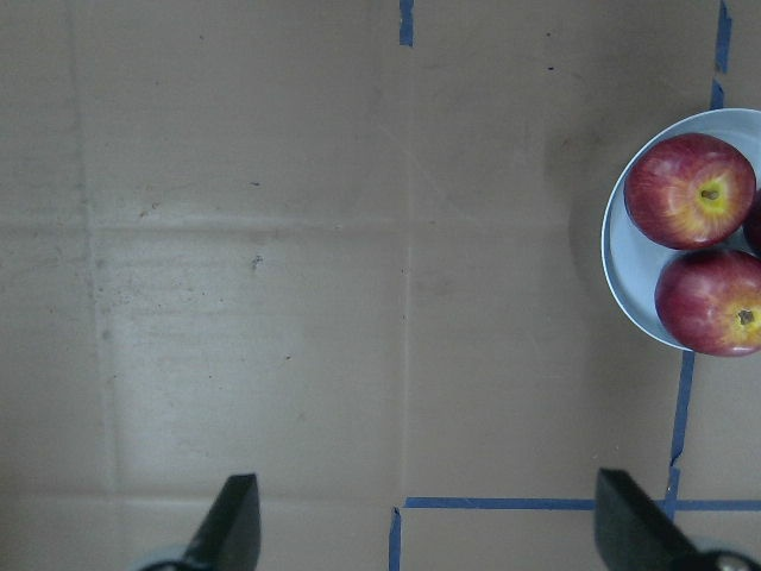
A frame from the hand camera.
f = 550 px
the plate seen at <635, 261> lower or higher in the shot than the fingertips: Higher
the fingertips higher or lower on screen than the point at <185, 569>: Higher
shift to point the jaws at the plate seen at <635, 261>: Right 7.2 inches; up 2.1 inches
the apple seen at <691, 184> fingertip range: 11.7 inches
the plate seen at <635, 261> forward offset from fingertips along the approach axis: 10.7 inches
